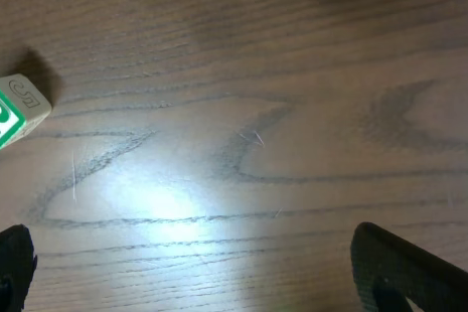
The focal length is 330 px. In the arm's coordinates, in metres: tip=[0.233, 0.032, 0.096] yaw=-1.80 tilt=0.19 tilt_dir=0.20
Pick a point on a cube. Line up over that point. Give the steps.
Cube: pixel (7, 107)
Going straight down, the gripper lands at: (202, 141)
Error right in the picture ≈ -0.103 m
Error up in the picture ≈ 0.025 m
Picture right, in the arm's axes = (cos(yaw), sin(yaw)) = (cos(-1.80), sin(-1.80)) = (-0.227, -0.974)
Picture up, in the arm's axes = (-sin(yaw), cos(yaw)) = (0.974, -0.227)
Move = error right × picture right + error up × picture up = -0.103 × (-0.227, -0.974) + 0.025 × (0.974, -0.227) = (0.048, 0.095) m
Goal = tip + move = (0.233, 0.032) + (0.048, 0.095) = (0.281, 0.127) m
Distance to move = √(0.048² + 0.095²) = 0.106 m
Lined up already (within 0.02 m)? 0.106 ≥ 0.02, so no
